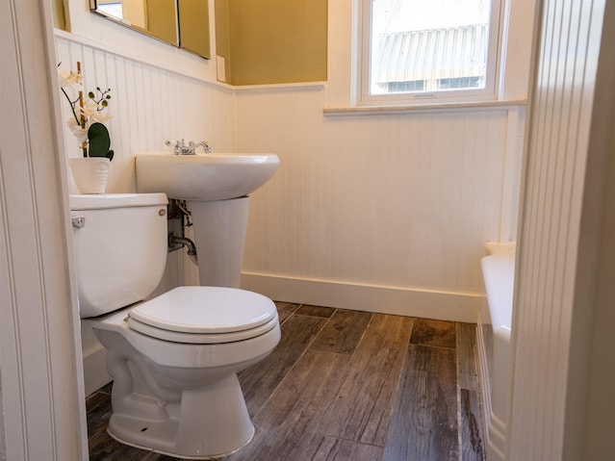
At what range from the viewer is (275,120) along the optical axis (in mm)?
2262

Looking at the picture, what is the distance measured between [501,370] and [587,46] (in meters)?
0.92

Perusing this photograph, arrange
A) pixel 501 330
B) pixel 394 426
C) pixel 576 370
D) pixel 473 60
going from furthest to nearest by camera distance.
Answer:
1. pixel 473 60
2. pixel 394 426
3. pixel 501 330
4. pixel 576 370

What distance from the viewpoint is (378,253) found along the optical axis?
2.19m

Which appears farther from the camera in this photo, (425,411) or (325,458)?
(425,411)

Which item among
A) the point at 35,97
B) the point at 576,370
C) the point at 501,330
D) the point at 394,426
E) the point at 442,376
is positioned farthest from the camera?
the point at 442,376

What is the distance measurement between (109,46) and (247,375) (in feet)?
4.21

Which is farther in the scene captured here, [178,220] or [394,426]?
[178,220]

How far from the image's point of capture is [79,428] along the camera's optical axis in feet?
2.15

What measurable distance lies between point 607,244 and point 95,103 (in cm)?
150

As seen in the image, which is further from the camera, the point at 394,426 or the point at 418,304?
the point at 418,304

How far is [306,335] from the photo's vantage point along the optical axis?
1957 mm

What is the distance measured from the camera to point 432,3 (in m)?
2.05

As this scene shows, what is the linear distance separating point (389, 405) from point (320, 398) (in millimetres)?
231

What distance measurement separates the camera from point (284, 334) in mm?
1977

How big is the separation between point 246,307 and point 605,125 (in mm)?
1013

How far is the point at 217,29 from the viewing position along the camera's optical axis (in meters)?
2.15

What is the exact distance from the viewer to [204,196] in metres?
1.55

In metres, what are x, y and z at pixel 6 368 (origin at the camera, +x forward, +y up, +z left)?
(0.53, -0.17, 0.38)

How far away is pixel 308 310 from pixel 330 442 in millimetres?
1071

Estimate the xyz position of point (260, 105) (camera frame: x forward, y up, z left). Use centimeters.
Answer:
(228, 68, 26)

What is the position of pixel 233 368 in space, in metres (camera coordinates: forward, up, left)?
(1.08, -0.35, 0.19)

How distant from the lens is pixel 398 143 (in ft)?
6.81
